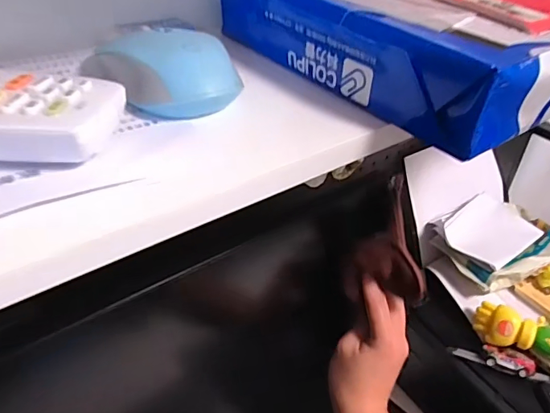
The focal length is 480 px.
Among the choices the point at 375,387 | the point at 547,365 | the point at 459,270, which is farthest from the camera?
the point at 459,270

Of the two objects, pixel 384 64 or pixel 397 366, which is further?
pixel 397 366

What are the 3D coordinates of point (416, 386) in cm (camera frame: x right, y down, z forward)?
(20.5, 25.8, 68.0)

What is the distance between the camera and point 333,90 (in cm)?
28.3

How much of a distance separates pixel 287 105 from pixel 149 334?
0.464 metres

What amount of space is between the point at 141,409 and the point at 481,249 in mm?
486

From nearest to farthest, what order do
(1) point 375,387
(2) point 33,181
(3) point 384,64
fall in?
1. (2) point 33,181
2. (3) point 384,64
3. (1) point 375,387

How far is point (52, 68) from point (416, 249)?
0.544 m

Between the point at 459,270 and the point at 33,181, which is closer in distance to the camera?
the point at 33,181

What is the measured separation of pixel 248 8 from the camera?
32.2 centimetres

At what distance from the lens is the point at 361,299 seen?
43.3 cm

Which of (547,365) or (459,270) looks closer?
(547,365)

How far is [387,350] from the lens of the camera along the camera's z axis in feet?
1.353

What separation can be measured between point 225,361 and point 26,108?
20.57 inches

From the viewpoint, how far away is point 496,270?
0.605 m

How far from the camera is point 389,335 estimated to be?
1.361 ft

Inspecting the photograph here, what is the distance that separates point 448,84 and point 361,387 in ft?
0.929

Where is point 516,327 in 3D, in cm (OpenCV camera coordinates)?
(29.5, 14.7, 56.3)

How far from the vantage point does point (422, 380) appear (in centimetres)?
67.5

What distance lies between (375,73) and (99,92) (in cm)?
13.5

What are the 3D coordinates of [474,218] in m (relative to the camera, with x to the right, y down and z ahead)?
(0.284, 0.017, 0.661)

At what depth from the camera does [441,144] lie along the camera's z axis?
0.791 feet

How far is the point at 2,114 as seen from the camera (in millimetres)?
199
